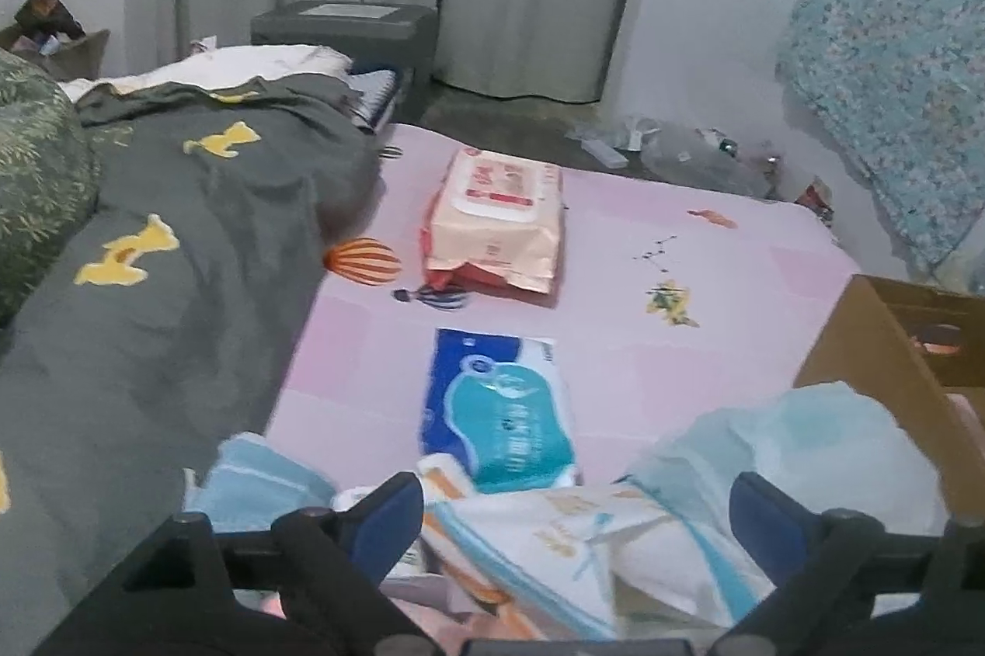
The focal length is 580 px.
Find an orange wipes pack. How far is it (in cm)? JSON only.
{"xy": [492, 221], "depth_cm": 46.3}
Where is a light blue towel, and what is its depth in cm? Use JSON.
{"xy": [259, 484], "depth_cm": 24.8}
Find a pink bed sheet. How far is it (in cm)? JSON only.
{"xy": [649, 299], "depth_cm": 52.1}
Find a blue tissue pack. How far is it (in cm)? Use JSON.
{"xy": [492, 414], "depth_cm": 32.0}
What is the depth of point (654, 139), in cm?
201.1
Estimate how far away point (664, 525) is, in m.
0.235
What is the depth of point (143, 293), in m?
0.280
